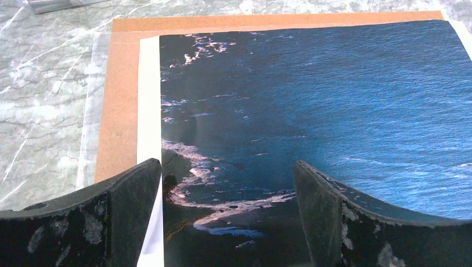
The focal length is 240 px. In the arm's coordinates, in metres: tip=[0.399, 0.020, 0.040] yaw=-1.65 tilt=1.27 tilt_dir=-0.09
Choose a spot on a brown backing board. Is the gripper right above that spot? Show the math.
Brown backing board: pixel (119, 111)
Where the gripper would land: (225, 171)
Gap right in the image ≈ -0.083 m
Gap up in the image ≈ 0.046 m
Image right, in the arm's axes = (cos(yaw), sin(yaw)) = (cos(-1.65), sin(-1.65)) = (-0.079, -0.997)
Image up, in the arm's axes = (-sin(yaw), cos(yaw)) = (0.997, -0.079)
Move = gap right × image right + gap up × image up = -0.083 × (-0.079, -0.997) + 0.046 × (0.997, -0.079) = (0.052, 0.079) m
Goal = tip + move = (0.399, 0.020) + (0.052, 0.079) = (0.451, 0.099) m
Length of the move = √(0.052² + 0.079²) = 0.095 m
Lined up (within 0.02 m)? 0.095 ≥ 0.02, so no
